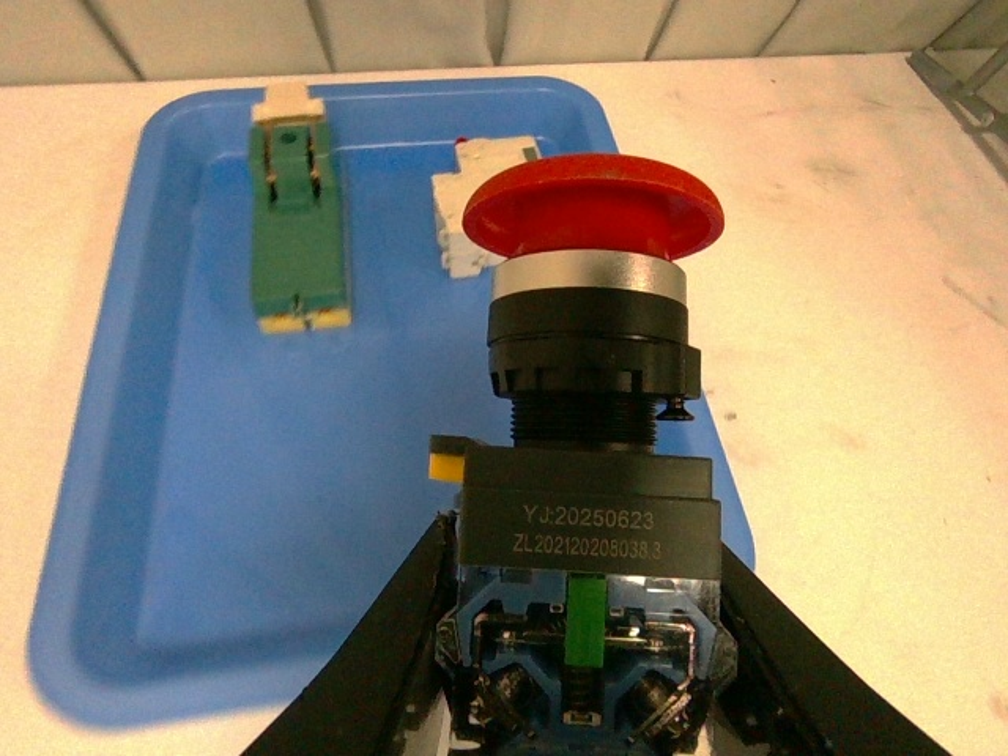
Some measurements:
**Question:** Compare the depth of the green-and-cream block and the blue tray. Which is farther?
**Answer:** green-and-cream block

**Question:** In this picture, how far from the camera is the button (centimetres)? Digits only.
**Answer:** 7.7

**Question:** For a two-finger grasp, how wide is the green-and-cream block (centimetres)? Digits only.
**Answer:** 4.1

